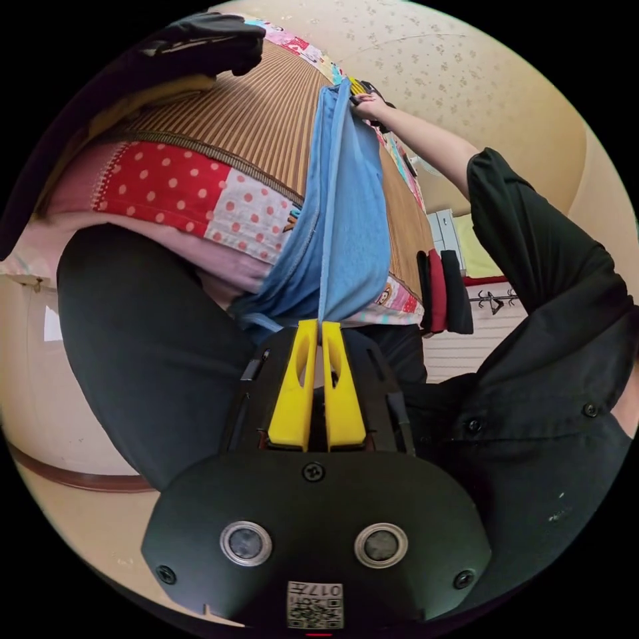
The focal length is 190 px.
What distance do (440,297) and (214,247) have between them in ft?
3.334

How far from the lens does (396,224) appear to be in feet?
2.185

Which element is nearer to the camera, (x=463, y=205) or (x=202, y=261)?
(x=202, y=261)

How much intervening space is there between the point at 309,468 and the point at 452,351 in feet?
10.734

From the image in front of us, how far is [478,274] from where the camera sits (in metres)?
2.012

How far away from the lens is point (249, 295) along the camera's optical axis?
29.7cm

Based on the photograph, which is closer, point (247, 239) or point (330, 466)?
point (330, 466)

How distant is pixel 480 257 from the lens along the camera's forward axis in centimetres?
195.7

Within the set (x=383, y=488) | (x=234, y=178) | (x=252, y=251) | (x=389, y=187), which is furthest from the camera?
(x=389, y=187)

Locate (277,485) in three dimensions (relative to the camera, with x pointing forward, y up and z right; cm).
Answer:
(4.2, -4.6, -1.3)

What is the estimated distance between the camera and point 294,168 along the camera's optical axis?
0.246m

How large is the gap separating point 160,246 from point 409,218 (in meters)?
1.101

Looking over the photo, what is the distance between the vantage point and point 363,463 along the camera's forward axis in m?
0.048

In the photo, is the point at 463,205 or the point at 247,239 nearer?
the point at 247,239

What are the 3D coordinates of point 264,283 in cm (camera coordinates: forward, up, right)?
(27.8, 6.6, -8.8)

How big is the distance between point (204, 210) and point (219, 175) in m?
0.048

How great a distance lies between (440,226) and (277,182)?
2919mm

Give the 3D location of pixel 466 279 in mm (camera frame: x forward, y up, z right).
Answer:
(2217, 685, 2125)

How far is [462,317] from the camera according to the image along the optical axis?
0.851 meters

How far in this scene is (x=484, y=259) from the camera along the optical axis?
6.317ft

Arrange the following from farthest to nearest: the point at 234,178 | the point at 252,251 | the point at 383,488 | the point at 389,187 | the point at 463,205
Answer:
the point at 463,205 → the point at 389,187 → the point at 252,251 → the point at 234,178 → the point at 383,488

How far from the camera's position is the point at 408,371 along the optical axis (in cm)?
64.1

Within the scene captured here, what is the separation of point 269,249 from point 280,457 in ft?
0.855
